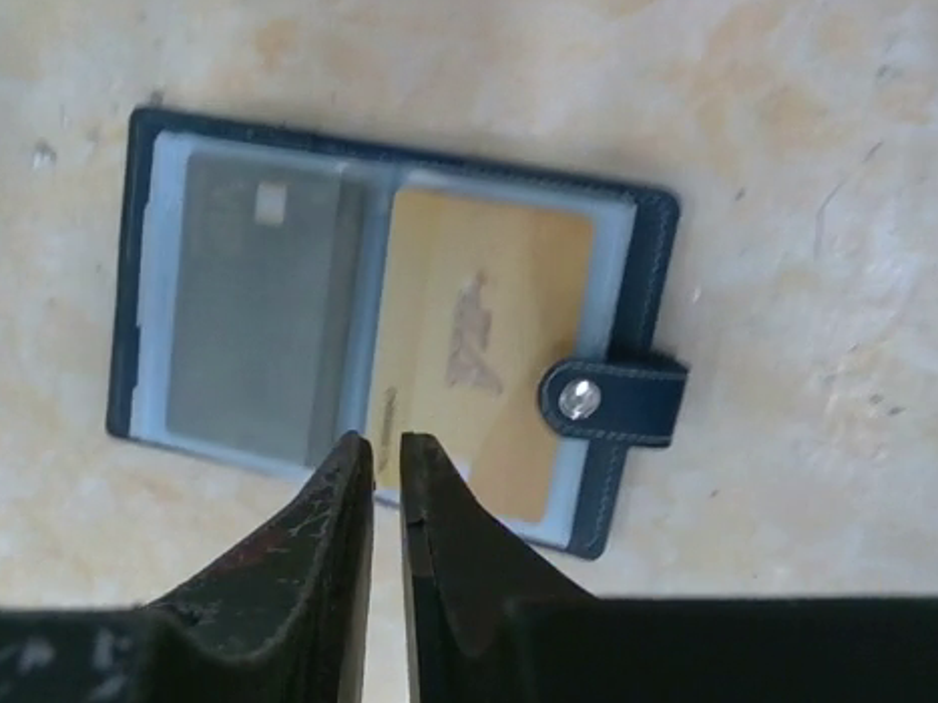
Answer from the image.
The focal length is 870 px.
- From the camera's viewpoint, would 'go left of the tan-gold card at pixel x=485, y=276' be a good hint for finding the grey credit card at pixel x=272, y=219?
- Yes.
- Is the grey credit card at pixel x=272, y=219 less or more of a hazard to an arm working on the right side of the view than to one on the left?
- Less.
